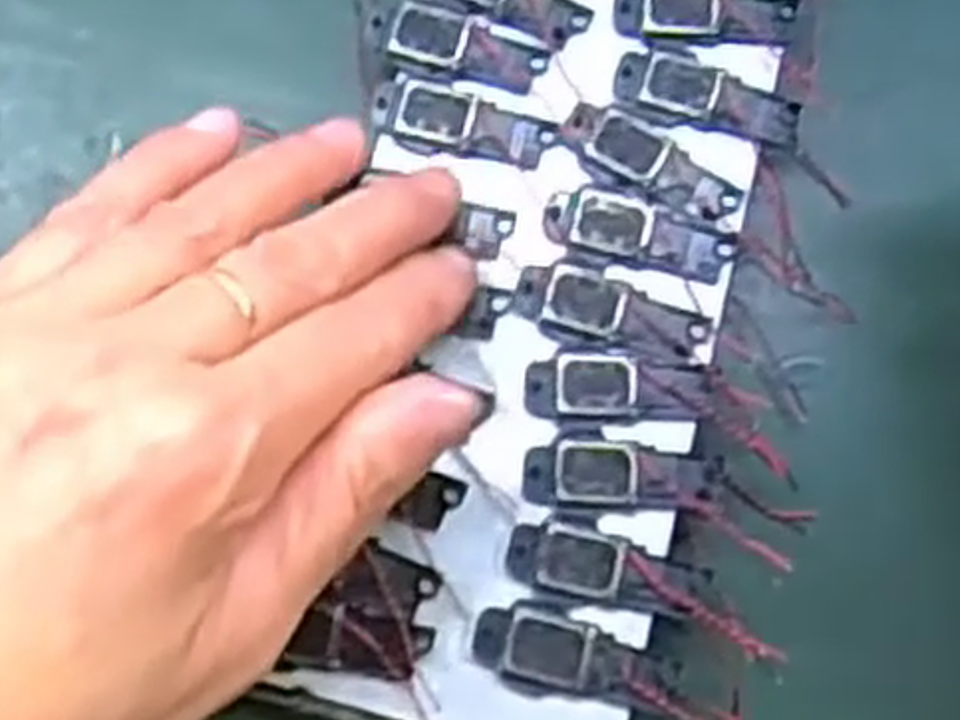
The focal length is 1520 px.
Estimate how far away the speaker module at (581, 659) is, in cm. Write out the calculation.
Opposite edges: (473, 633), (668, 682)
Actual span ≈ 3.9 cm
Span in pixels = √((668 - 473)² + (682 - 633)²) = 201 px
Depth = focal length × actual span / span in pixels = 1520 × 3.9 / 201 = 29.5 cm
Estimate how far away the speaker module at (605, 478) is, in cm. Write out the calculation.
Opposite edges: (523, 471), (712, 480)
Actual span ≈ 3.9 cm
Span in pixels = √((712 - 523)² + (480 - 471)²) = 189 px
Depth = focal length × actual span / span in pixels = 1520 × 3.9 / 189 = 31.4 cm
